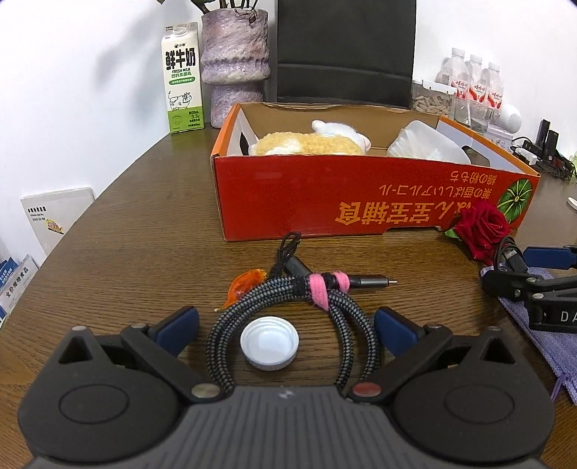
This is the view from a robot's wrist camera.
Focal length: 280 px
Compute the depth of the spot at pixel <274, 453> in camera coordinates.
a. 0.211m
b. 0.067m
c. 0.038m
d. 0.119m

c.

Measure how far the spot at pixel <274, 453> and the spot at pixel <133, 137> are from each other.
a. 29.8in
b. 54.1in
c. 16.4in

a.

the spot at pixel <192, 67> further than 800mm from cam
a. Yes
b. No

b.

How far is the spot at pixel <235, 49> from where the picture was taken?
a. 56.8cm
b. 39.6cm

b.

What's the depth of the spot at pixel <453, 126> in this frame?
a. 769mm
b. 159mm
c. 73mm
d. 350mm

d.

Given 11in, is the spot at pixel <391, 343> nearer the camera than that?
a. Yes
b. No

a.

